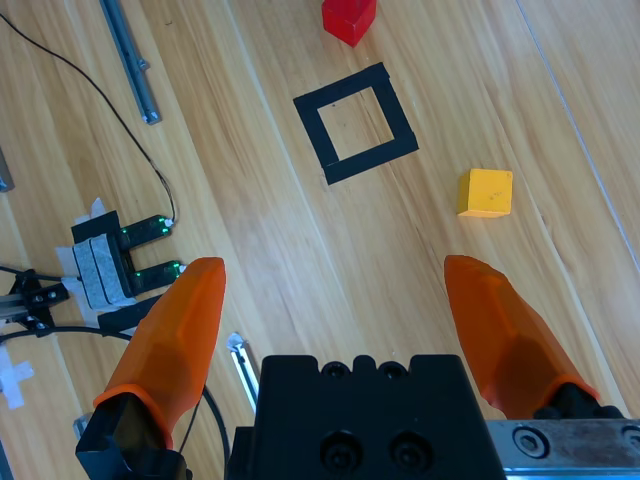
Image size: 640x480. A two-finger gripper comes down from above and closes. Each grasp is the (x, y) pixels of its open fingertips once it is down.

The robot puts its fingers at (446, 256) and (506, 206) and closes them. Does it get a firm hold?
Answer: No

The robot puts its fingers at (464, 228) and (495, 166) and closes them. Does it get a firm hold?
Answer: Yes

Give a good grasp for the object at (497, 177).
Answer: [[443, 199], [515, 193]]

